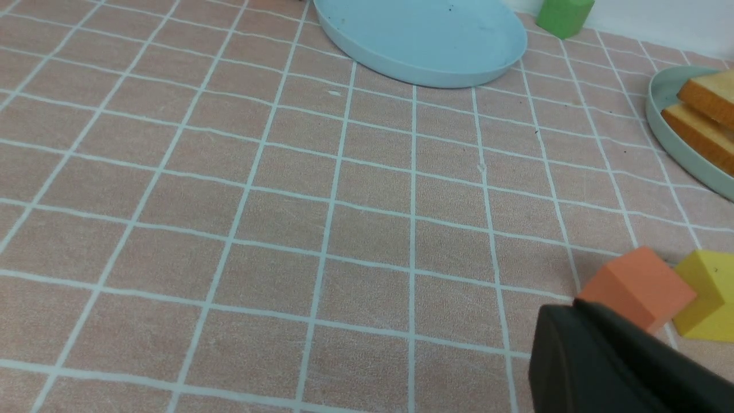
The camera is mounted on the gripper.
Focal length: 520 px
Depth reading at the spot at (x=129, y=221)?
10.5 inches

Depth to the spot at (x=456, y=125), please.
15.2 inches

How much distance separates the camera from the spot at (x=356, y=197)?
12.3 inches

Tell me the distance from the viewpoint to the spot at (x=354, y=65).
16.3 inches

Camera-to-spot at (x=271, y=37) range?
16.4 inches

